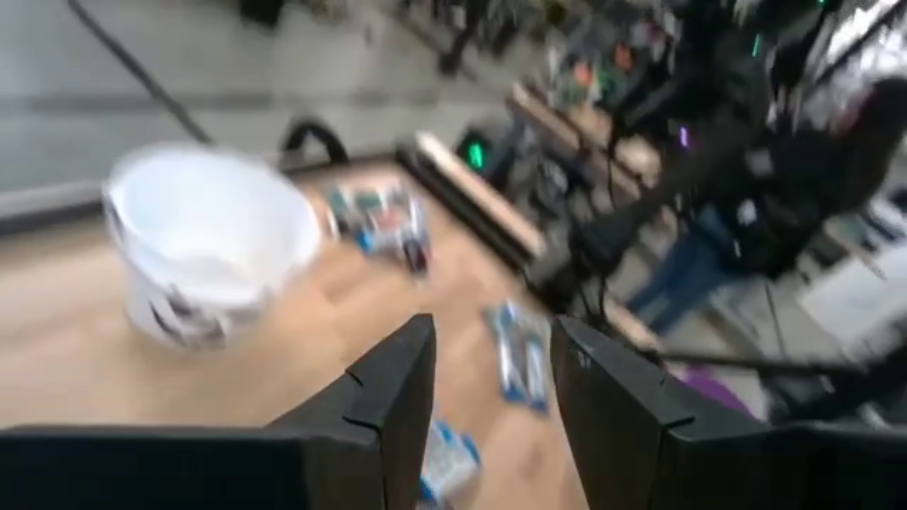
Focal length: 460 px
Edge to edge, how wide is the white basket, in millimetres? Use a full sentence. The span of the white basket from edge to edge is 149 mm.
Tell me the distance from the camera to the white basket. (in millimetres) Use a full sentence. The distance from the camera to the white basket is 455 mm.
